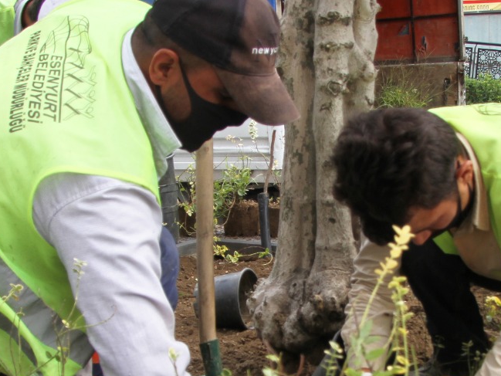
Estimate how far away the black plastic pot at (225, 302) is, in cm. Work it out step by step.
Edge pixels: (195, 285), (256, 285)
Physical size ≈ 27.5 cm
Size in the image = 256 - 195 = 61 px
Focal length ≈ 910 px
Distance = focal length * physical size / size in the image = 910 * 27.5 / 61 = 410.2 cm
